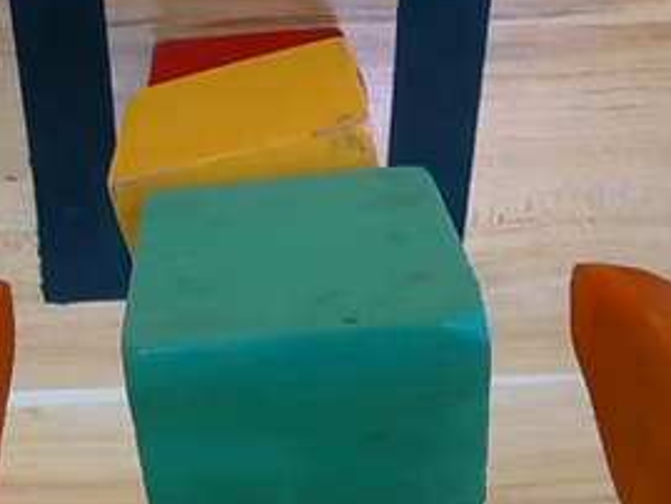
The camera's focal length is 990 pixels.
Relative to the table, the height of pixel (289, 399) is 121mm.
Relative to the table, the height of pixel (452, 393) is 121mm.
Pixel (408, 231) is 103mm above the table.
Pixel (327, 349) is 121mm above the table.
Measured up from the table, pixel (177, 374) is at 121mm.
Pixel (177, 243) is 101mm above the table.
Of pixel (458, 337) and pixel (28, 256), pixel (28, 256) is lower.
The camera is 207mm above the table.
